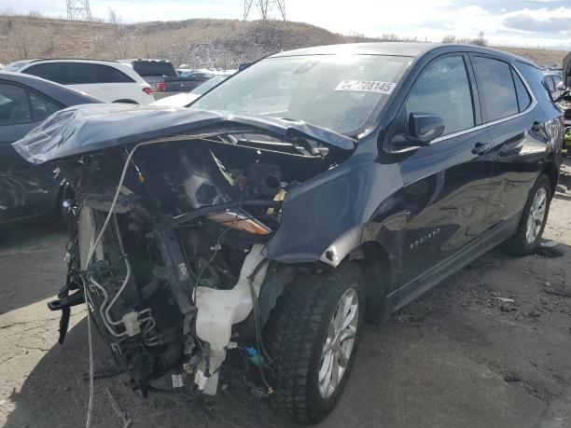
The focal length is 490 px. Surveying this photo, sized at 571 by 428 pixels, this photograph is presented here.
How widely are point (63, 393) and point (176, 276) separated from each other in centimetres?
120

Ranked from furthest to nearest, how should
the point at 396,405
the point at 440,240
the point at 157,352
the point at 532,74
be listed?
the point at 532,74 → the point at 440,240 → the point at 396,405 → the point at 157,352

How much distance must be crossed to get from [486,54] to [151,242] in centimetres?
323

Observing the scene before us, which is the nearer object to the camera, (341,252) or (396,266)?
(341,252)

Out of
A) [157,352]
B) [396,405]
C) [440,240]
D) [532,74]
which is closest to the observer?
[157,352]

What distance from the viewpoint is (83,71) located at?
1041cm

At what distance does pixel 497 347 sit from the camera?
3364 millimetres

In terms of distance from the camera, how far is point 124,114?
235cm

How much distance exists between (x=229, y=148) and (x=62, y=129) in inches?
33.8

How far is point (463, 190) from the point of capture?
3.34 m

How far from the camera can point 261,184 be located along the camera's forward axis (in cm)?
236

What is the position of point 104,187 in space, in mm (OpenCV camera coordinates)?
(-900, -130, 2415)

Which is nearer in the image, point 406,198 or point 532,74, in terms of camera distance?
point 406,198

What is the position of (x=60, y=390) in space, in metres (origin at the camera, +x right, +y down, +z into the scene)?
(-1.29, 1.01, 2.76)

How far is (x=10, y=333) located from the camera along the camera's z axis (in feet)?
10.9

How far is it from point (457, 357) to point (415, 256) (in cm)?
79

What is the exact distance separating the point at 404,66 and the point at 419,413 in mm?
2078

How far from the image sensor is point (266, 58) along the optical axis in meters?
4.06

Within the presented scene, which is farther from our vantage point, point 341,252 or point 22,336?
point 22,336

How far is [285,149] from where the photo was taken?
241 cm

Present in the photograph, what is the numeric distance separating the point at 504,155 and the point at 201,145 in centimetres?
255

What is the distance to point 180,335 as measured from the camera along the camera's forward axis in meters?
2.29

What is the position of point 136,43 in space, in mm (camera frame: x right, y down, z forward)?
(-19224, -22055, 62647)
